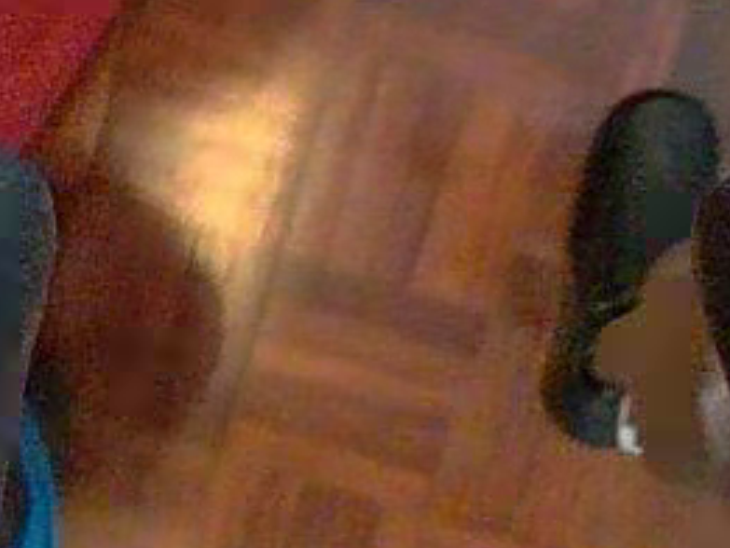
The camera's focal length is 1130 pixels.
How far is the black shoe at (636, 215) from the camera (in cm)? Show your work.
Real span ≈ 19.8 cm
Endpoints: (565, 431), (676, 94)
Span in the image = √((676 − 565)² + (431 − 94)²) = 355 px
Distance = focal length × real span ÷ span in the image = 1130 × 19.8 ÷ 355 = 63.0 cm
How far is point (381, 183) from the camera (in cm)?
65.0
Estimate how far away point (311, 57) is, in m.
0.648
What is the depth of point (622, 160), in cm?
60.8
